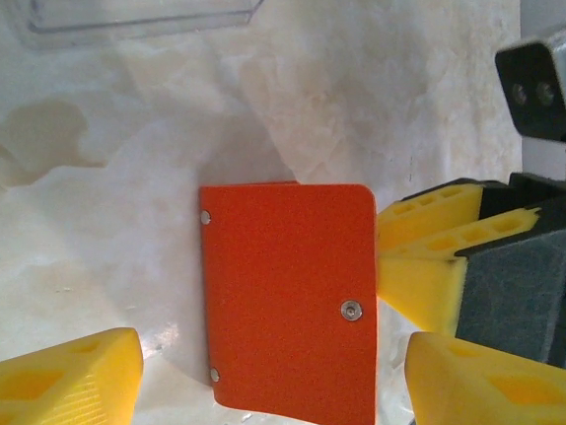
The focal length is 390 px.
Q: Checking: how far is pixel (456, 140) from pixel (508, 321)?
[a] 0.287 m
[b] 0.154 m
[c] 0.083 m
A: a
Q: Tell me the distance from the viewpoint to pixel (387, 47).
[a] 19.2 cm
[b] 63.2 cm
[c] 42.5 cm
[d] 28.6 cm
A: d
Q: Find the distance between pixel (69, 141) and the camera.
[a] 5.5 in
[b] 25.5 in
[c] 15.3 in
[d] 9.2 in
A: a
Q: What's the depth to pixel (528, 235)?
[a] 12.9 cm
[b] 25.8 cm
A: a
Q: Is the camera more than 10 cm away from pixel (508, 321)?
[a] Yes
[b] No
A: a
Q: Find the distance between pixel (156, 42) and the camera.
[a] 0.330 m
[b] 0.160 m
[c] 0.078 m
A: b
